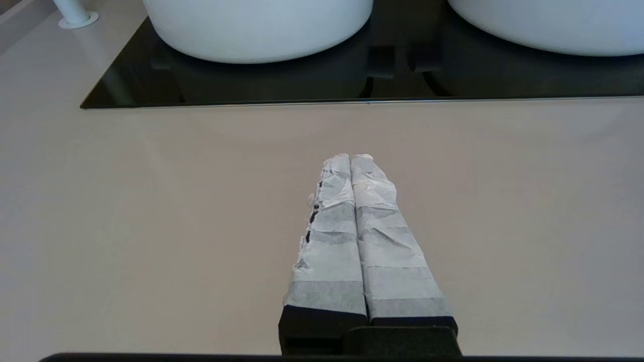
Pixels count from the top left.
Prompt: please estimate depth for point (387,133)
In metres, please. Just the number.
Response: 0.326

Prompt: Between point (190,224) and point (387,133), how far is it, in metres? Just the number.
Response: 0.200

Prompt: What's the spatial distance between point (314,79) and point (576,81), in metres? Just the number.
Response: 0.294

Prompt: the depth at point (314,79), in metres? Just the number.
Response: 0.388

Prompt: Estimate how far from the lens point (190,224) is. In metres, please. Just the number.
Response: 0.264

